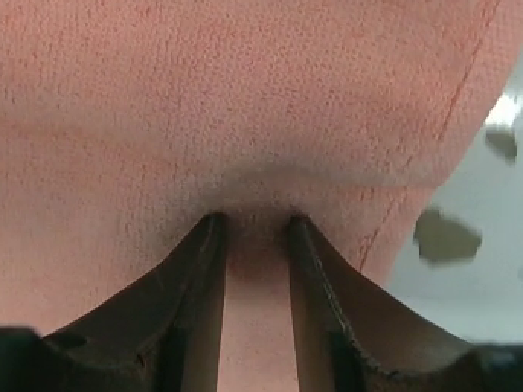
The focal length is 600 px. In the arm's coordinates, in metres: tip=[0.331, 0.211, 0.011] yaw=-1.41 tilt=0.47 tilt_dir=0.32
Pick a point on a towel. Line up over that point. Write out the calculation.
Towel: pixel (73, 19)
Spot straight below the gripper: (255, 230)
Gap right in the image ≈ -0.037 m
Gap up in the image ≈ 0.053 m
Image right, in the arm's axes = (cos(yaw), sin(yaw)) = (cos(-1.41), sin(-1.41)) = (0.160, -0.987)
Image up, in the arm's axes = (-sin(yaw), cos(yaw)) = (0.987, 0.160)
Move = gap right × image right + gap up × image up = -0.037 × (0.160, -0.987) + 0.053 × (0.987, 0.160) = (0.046, 0.045) m
Target = tip + move = (0.331, 0.211) + (0.046, 0.045) = (0.377, 0.256) m
Distance to move = √(0.046² + 0.045²) = 0.064 m
Lined up to begin with (within 0.02 m)? 0.064 ≥ 0.02, so no
